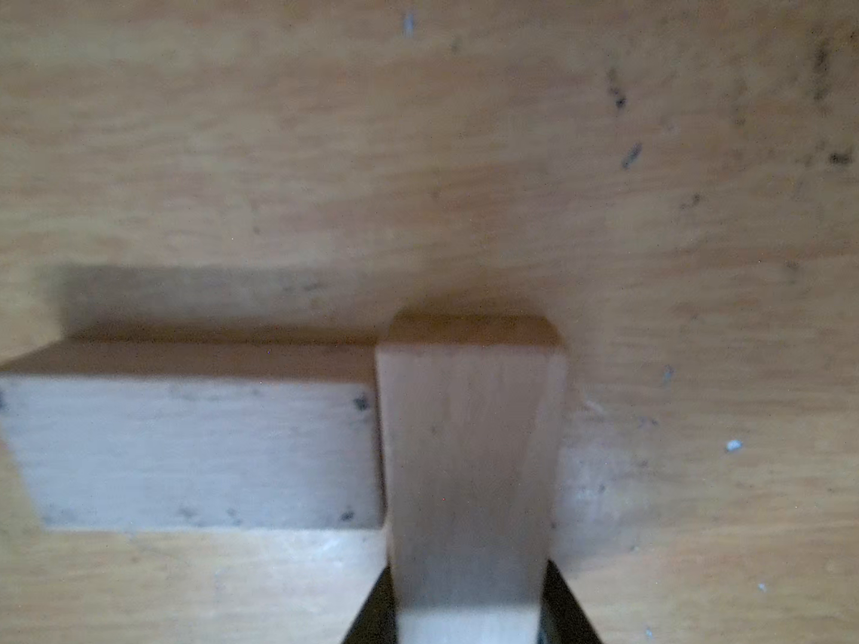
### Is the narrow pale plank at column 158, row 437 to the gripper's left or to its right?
Left.

